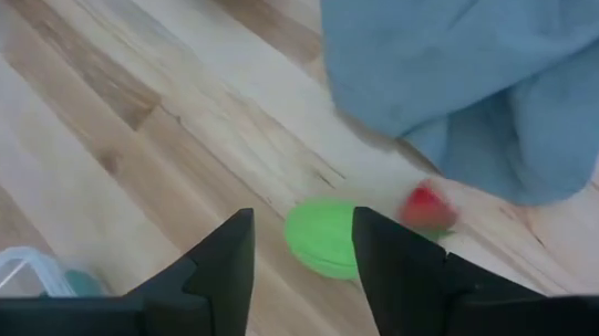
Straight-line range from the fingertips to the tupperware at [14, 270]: 25.8cm.
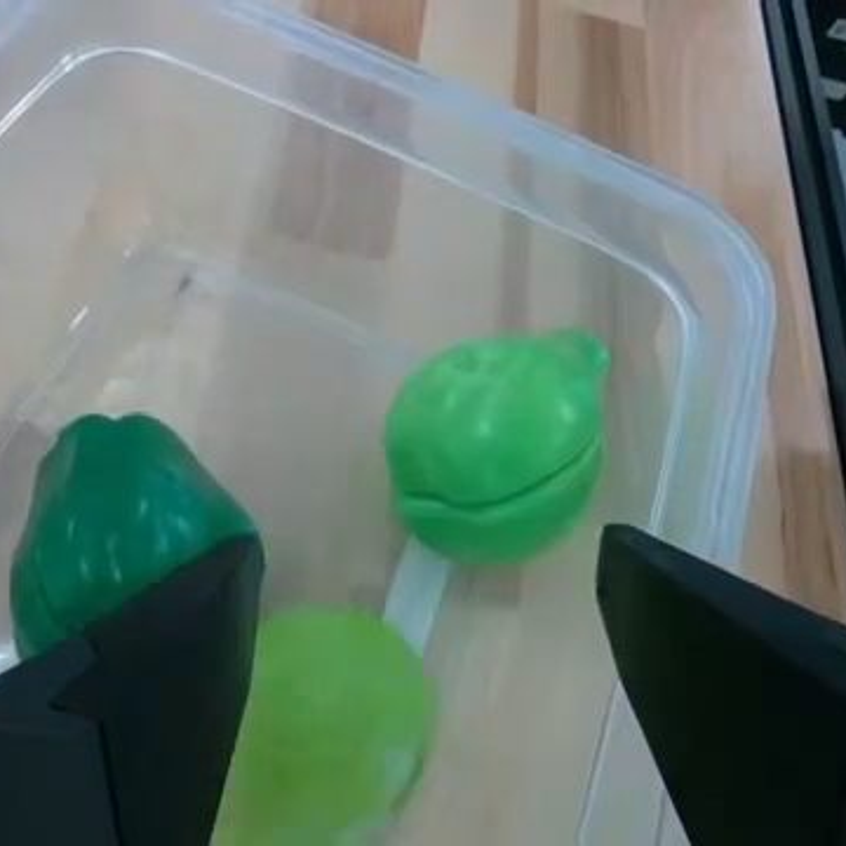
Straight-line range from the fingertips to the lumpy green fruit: 5.0cm.
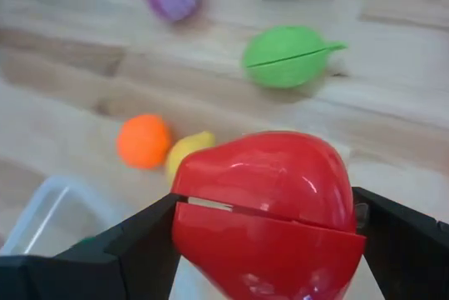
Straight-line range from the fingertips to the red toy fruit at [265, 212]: 3.3cm.
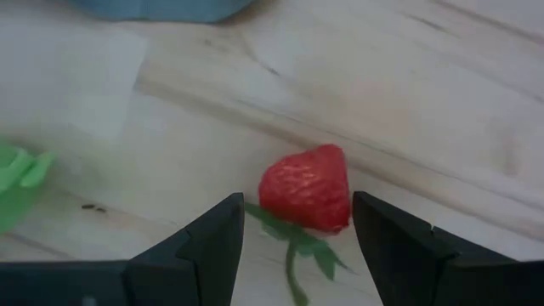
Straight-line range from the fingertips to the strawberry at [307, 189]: 1.4cm.
